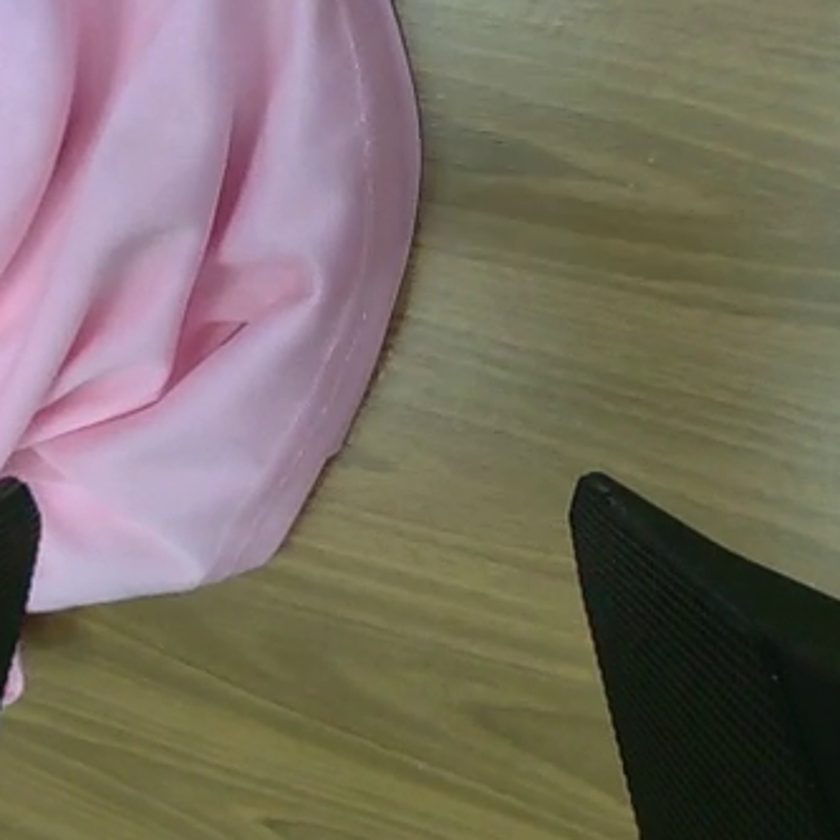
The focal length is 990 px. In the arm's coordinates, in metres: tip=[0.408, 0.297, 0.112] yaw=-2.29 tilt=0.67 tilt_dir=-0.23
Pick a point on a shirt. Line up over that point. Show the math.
Shirt: at (29, 185)
Where the gripper would land: (447, 344)
Error right in the image ≈ -0.095 m
Error up in the image ≈ 0.036 m
Image right, in the arm's axes = (cos(yaw), sin(yaw)) = (cos(-2.29), sin(-2.29)) = (-0.659, -0.752)
Image up, in the arm's axes = (-sin(yaw), cos(yaw)) = (0.752, -0.659)
Move = error right × image right + error up × image up = -0.095 × (-0.659, -0.752) + 0.036 × (0.752, -0.659) = (0.090, 0.048) m
New position = tip + move = (0.408, 0.297) + (0.090, 0.048) = (0.498, 0.345) m
Length of the move = √(0.090² + 0.048²) = 0.102 m
Lined up already (within 0.02 m)? 0.102 ≥ 0.02, so no
